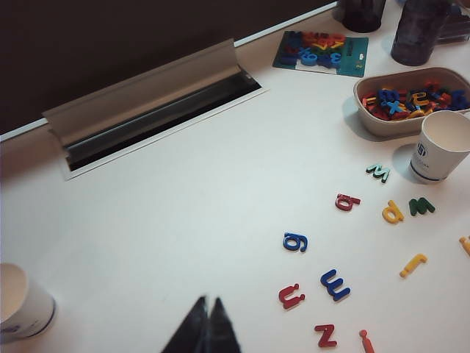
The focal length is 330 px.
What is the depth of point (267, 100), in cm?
62.2
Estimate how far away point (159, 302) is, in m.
0.417
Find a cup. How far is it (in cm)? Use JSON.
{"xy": [438, 146], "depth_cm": 42.2}
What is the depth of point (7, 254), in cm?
47.1
